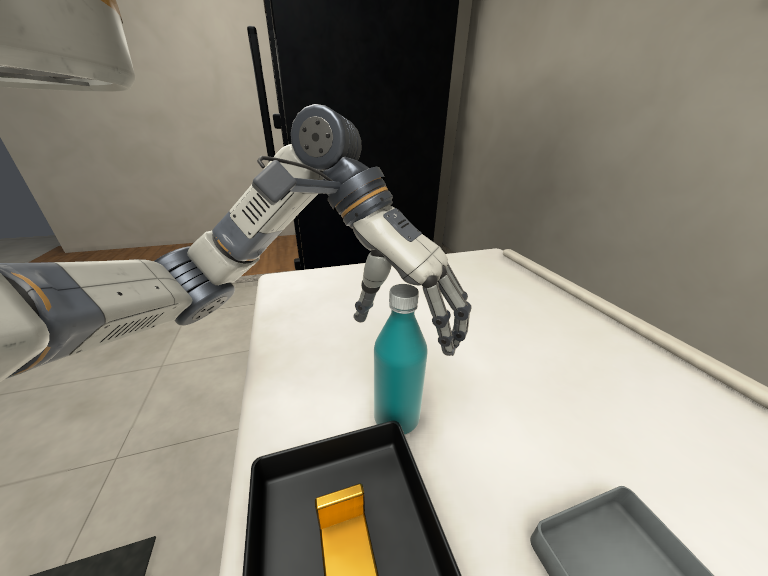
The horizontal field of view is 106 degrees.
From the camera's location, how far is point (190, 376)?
1.712 m

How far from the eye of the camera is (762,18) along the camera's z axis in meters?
1.005

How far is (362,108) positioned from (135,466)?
1863 mm

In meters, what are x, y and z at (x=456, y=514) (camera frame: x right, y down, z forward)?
(0.083, 0.259, 0.330)

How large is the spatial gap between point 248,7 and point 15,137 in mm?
2522

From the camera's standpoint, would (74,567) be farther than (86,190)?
No

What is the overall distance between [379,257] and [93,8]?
29.0 centimetres

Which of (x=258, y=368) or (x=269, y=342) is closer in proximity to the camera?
(x=258, y=368)

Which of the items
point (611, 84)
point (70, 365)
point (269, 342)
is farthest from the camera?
point (70, 365)

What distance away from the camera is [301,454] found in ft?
1.143

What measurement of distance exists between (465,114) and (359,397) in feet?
9.637

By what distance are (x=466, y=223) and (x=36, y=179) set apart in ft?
14.246

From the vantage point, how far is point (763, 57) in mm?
1014

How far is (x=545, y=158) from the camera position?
1912 millimetres

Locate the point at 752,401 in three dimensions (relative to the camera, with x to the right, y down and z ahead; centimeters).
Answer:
(61.1, 18.8, 47.7)

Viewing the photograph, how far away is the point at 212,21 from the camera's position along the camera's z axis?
2747 mm

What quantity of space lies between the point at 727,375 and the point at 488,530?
0.527 m

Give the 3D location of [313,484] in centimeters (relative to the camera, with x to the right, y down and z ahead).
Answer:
(-8.6, 23.9, 35.0)

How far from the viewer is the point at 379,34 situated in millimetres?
1170

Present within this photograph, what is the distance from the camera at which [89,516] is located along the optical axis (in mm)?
1097

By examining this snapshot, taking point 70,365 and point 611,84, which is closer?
point 611,84

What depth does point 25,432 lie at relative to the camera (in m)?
1.386

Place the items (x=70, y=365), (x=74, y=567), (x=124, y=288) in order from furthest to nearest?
(x=70, y=365)
(x=74, y=567)
(x=124, y=288)
